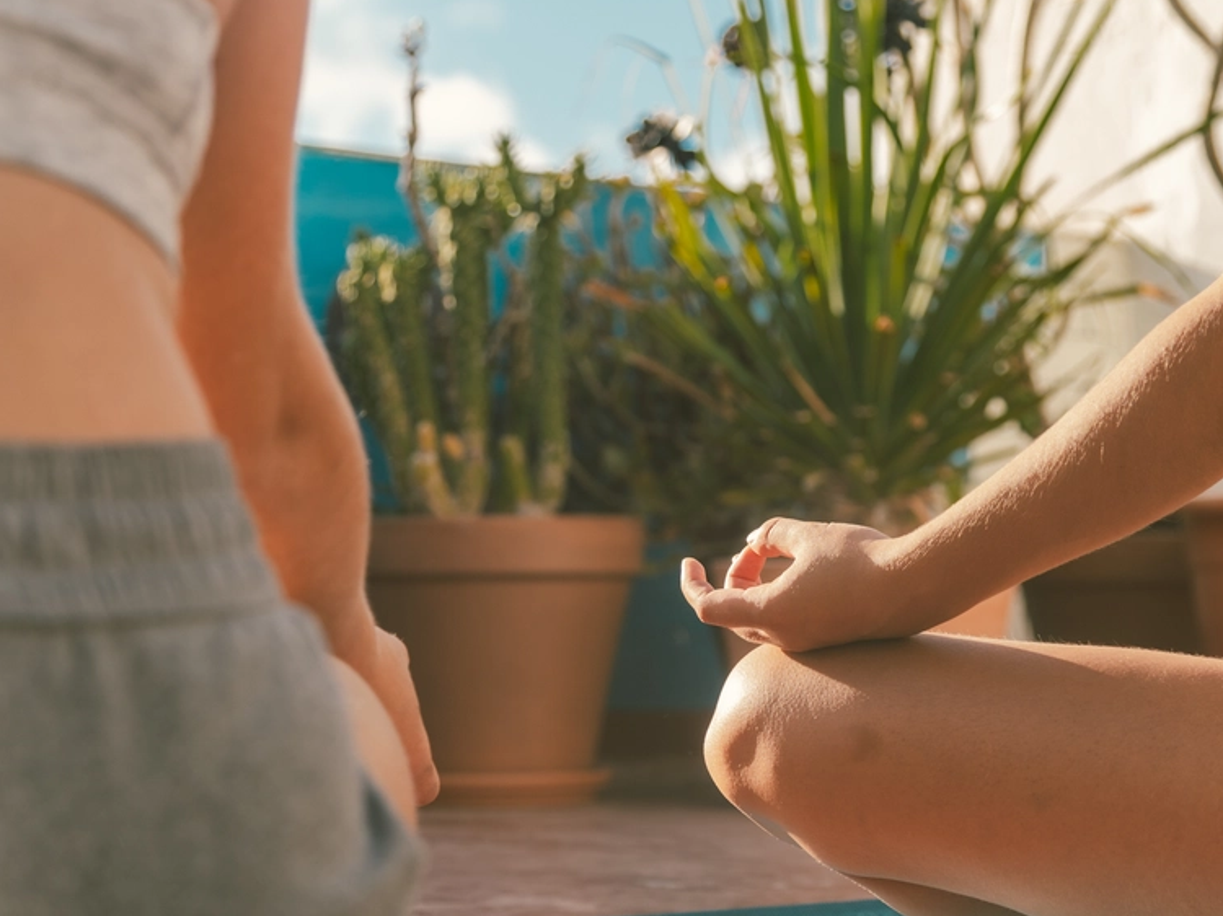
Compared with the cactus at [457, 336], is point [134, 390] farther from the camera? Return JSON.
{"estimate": false}
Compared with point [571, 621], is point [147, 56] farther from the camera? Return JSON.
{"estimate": false}
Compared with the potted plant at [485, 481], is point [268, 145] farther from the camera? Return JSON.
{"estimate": false}
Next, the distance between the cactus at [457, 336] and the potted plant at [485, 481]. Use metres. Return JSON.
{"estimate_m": 0.19}
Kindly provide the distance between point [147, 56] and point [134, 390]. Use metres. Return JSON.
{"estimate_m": 0.21}
